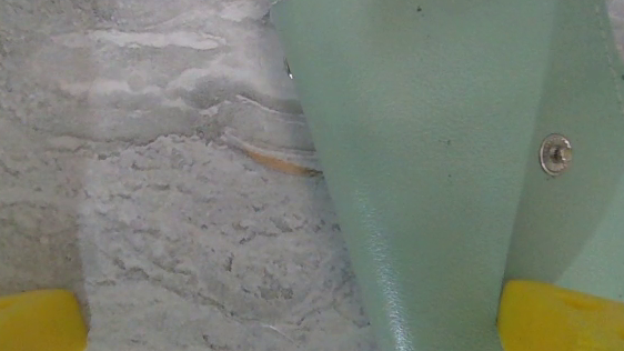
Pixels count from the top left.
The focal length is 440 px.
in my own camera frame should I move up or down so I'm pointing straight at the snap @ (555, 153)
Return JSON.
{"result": "up"}
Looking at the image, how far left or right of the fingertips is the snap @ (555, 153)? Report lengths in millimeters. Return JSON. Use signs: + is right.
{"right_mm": 57}
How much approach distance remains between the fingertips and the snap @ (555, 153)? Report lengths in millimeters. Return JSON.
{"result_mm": 12}
